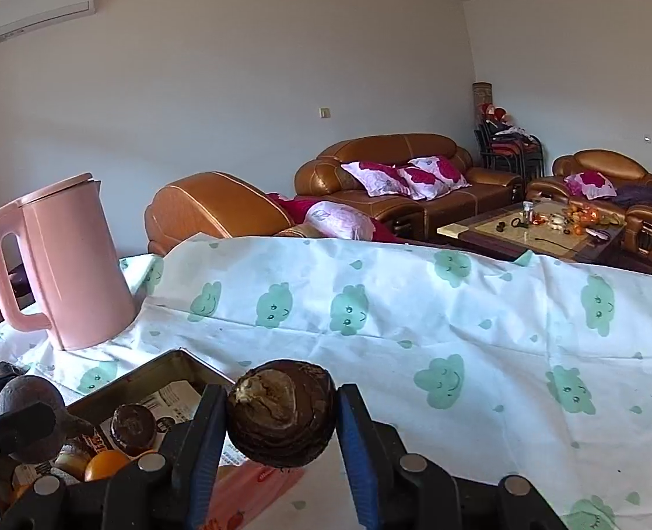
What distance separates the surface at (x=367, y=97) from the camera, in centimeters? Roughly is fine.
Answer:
Close to 308 cm.
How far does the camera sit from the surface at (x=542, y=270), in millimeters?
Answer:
337 mm, roughly.
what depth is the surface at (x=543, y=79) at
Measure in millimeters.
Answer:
3241 mm or so.
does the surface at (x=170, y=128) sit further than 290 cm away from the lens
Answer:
No.
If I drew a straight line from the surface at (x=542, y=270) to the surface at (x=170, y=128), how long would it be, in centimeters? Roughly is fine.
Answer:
It's about 243 cm.
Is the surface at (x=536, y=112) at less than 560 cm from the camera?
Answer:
Yes.
